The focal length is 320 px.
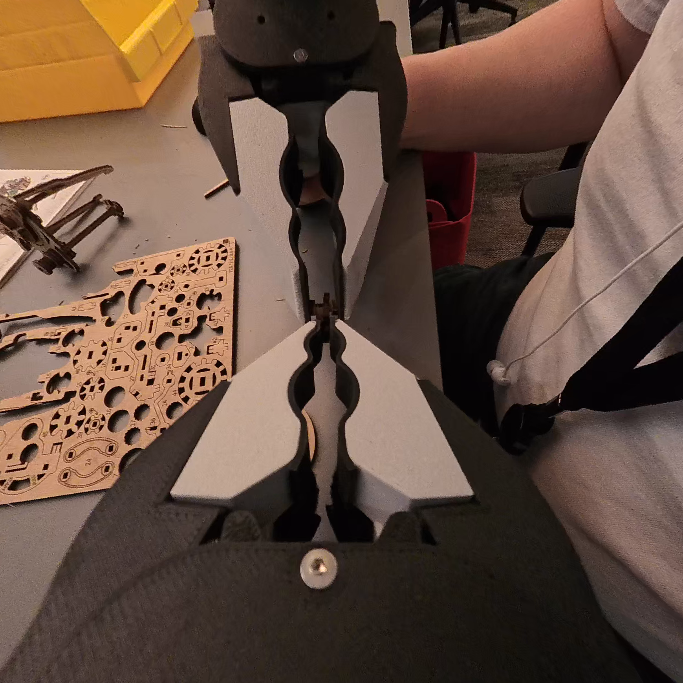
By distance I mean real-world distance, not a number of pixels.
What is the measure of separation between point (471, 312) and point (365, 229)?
0.736 feet

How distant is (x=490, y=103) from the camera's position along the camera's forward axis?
240mm

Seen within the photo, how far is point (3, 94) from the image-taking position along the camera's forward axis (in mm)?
362

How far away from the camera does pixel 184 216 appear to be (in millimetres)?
261

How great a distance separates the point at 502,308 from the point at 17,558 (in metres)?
0.385

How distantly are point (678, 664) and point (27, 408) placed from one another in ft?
1.233

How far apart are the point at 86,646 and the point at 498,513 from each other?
6.9cm

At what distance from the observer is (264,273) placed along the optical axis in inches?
8.67

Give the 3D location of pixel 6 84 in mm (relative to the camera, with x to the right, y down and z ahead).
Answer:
(-381, -292, 350)

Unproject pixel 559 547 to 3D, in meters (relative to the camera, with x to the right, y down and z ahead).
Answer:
(0.039, 0.037, 0.057)

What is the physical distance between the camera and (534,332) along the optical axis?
0.213 metres

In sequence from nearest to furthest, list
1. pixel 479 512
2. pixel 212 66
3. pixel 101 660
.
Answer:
pixel 101 660
pixel 479 512
pixel 212 66

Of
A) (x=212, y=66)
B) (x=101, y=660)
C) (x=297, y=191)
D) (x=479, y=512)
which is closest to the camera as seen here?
(x=101, y=660)

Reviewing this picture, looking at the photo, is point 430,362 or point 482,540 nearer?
point 482,540

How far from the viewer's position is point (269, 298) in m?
0.209

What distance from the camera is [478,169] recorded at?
4.298ft

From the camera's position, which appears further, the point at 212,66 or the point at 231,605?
the point at 212,66

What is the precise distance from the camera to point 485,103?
0.785 ft

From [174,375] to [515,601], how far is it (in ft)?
0.612

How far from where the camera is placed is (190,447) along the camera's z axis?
0.240 feet

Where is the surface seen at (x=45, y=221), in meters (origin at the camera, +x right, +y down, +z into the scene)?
(-0.267, -0.109, 0.277)

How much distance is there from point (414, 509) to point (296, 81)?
0.178m

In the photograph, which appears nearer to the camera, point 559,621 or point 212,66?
point 559,621
